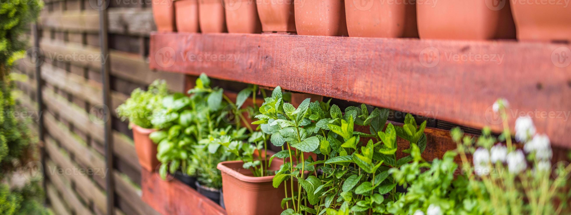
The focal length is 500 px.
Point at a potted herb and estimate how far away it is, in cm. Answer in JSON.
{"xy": [143, 120], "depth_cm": 139.6}
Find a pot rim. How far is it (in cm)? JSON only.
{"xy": [241, 175], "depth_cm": 97.2}
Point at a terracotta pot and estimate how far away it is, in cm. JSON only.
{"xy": [145, 147], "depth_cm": 135.6}
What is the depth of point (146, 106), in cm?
137.2
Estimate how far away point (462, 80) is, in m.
0.72
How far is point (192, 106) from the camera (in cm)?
126.7
